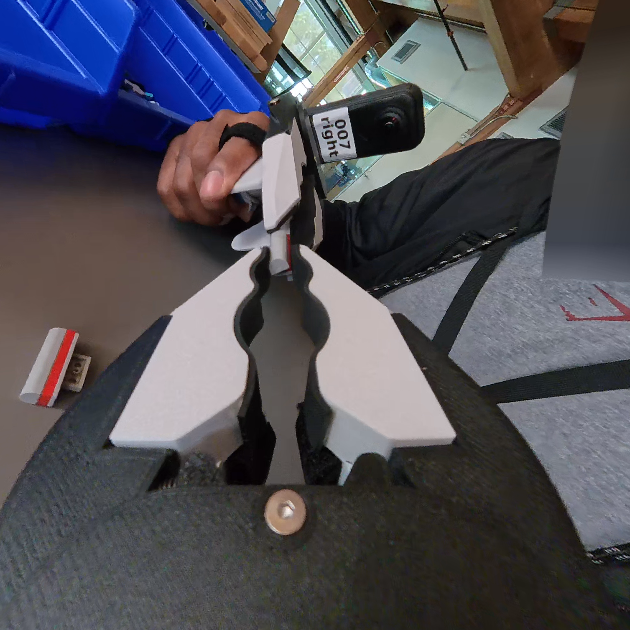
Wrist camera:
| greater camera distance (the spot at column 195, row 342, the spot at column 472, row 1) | The spot at column 472, row 1. |
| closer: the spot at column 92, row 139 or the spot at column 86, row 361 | The spot at column 86, row 361. |
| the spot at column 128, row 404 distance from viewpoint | 0.07 meters. |
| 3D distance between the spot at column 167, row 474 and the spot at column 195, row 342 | 0.03 meters. |
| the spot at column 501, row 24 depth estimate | 3.17 meters. |
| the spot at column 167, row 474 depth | 0.06 meters. |
